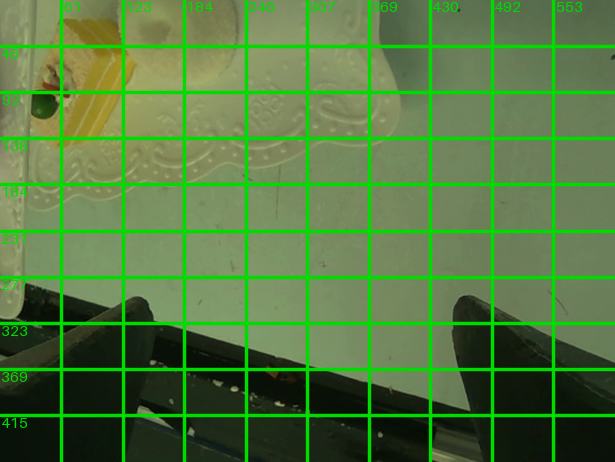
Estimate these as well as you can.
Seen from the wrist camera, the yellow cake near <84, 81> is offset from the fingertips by 10.8 centimeters to the left.
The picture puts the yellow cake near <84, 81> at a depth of 25.5 centimeters.
